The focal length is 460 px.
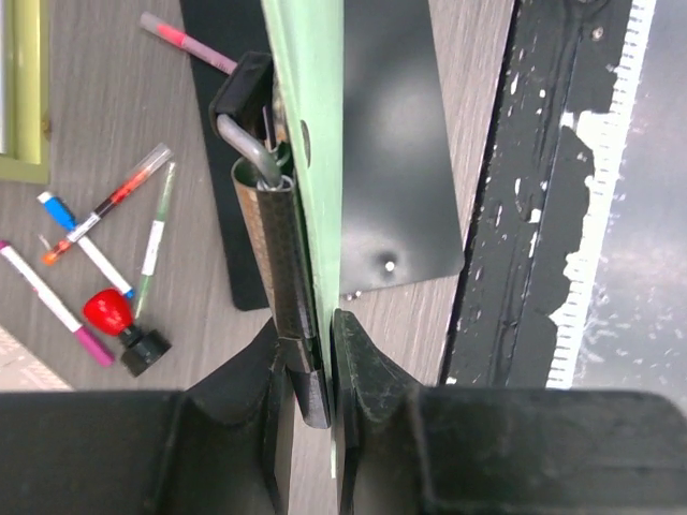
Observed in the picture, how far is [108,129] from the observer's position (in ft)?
1.289

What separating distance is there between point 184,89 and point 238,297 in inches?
7.47

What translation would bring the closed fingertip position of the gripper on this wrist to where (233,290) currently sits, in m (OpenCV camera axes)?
(-0.088, 0.011, 0.264)

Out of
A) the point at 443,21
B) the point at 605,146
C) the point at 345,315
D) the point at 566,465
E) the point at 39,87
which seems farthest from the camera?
the point at 605,146

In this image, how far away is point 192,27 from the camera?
0.394m

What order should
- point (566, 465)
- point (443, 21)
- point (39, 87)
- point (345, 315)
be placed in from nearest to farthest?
1. point (566, 465)
2. point (345, 315)
3. point (39, 87)
4. point (443, 21)

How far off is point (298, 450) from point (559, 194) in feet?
1.146

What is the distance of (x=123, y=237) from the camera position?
1.320 feet

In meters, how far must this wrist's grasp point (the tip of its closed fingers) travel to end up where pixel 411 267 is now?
0.293

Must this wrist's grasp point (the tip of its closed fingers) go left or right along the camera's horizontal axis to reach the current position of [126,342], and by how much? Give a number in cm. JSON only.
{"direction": "left", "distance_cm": 17.4}

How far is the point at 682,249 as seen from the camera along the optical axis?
1.554 feet

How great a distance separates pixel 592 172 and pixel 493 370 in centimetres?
21.3

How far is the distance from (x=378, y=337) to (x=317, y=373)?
331 mm

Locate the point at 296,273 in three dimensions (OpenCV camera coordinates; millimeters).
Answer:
(-10, 3, 94)

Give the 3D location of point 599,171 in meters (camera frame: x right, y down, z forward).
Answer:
(0.245, -0.083, 0.455)

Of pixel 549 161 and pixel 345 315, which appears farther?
pixel 549 161

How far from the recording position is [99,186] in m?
0.396

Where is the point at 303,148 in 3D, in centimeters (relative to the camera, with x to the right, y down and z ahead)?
(-0.8, -2.0, 8.6)

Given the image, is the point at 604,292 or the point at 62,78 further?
the point at 604,292

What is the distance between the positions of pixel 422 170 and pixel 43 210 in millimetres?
339

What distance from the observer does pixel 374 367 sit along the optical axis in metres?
0.093

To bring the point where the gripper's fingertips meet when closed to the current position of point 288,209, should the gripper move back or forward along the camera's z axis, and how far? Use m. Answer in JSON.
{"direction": "back", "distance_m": 0.065}

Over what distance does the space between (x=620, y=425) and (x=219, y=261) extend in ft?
1.327

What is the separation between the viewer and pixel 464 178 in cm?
44.0

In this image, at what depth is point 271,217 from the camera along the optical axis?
0.084 m

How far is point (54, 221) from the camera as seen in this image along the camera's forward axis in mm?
393

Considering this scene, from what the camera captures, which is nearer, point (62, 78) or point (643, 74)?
point (62, 78)
